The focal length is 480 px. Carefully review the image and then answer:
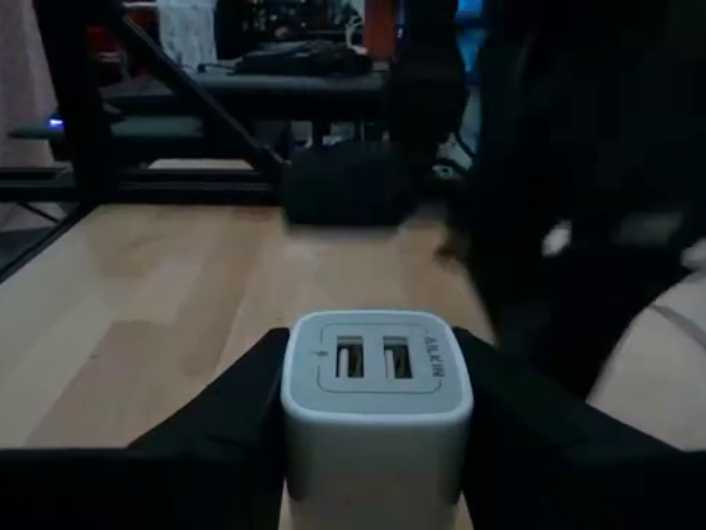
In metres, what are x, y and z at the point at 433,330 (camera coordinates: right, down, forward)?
(0.014, 0.012, 0.087)

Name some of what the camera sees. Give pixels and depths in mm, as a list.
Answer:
- white charger block (377, 398): 73 mm

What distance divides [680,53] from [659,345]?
264 mm

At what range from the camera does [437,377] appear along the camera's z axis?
0.255ft

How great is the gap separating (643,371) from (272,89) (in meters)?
0.619

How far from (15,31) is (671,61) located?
82.71 inches

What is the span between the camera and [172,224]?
0.462 meters

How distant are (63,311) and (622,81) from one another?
0.353 metres

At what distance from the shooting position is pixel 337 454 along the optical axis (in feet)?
0.236

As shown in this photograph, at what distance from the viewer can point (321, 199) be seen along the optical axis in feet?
0.496

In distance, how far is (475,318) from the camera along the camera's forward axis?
345 millimetres

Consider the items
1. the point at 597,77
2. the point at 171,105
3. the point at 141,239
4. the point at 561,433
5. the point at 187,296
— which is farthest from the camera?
the point at 171,105

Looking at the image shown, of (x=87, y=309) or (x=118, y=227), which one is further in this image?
(x=118, y=227)

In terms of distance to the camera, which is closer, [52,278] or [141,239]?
[52,278]

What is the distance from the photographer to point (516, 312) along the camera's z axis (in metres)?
0.163

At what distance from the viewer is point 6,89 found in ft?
5.445

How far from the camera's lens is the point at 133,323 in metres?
0.320

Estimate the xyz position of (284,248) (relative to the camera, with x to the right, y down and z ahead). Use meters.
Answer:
(-0.062, -0.015, 0.426)
